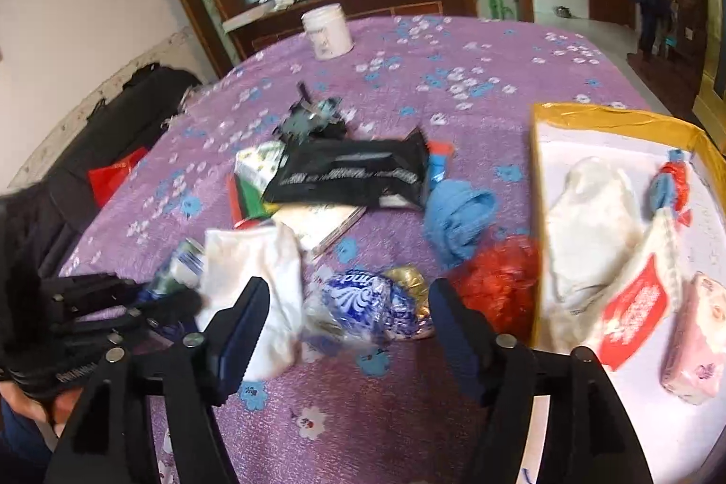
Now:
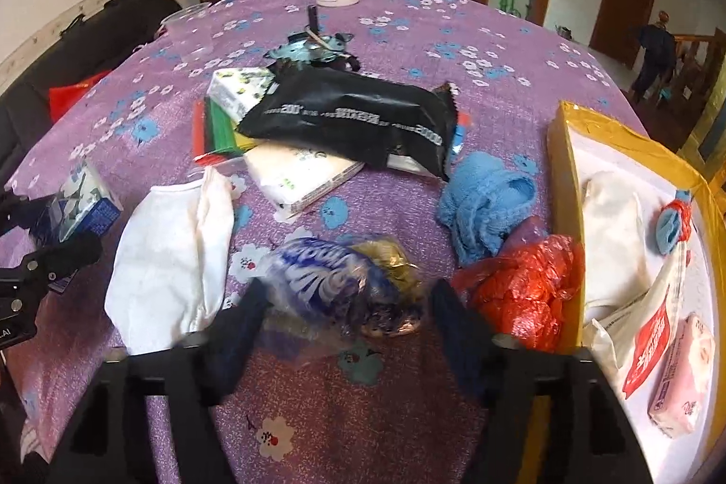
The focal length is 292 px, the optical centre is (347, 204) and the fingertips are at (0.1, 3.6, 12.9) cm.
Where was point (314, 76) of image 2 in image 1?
[310, 148]
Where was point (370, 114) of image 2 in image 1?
[357, 169]
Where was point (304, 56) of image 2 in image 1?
[304, 127]
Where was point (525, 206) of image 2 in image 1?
[484, 217]
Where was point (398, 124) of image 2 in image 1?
[380, 172]
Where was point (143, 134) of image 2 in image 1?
[190, 209]
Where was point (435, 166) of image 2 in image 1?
[414, 200]
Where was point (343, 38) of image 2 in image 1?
[335, 100]
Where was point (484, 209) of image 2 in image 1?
[449, 228]
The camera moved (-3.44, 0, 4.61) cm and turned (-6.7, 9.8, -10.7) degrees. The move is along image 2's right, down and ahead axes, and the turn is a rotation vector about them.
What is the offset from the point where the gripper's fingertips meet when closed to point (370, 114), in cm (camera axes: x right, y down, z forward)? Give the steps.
Match in image 1: (357, 169)
Lens distortion: small
Corrected for the turn = (357, 169) rotated by (6.7, -9.8, 10.7) degrees = (317, 131)
Shift in x = 317 - 370 = -53 px
Pixels from centre = 317 - 347 = -30 px
Depth = (focal length * move right - pixels from centre * move ahead) / shift = (292 * (-3.44) - (-30) * 4.61) / (-53) = (-1004.48 - (-138.3)) / (-53) = -866.18 / (-53) = 16.3 cm
Right of the camera ~ 1.4 cm
Down from the camera ~ -5.2 cm
Offset = (right, down, depth) - fingertips = (1.4, -5.2, 16.3) - (0.1, 3.6, 12.9) = (1.3, -8.8, 3.4) cm
Between the fingers? no
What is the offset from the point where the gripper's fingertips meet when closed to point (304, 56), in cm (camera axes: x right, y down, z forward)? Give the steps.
Match in image 1: (304, 127)
Lens distortion: too large to triangulate
Depth by eye ~ 19.9 cm
Right of the camera ~ -3.3 cm
Down from the camera ~ -11.3 cm
Offset = (right, down, depth) - fingertips = (-3.3, -11.3, 19.9) - (0.1, 3.6, 12.9) = (-3.4, -14.9, 7.0) cm
Between the fingers? no
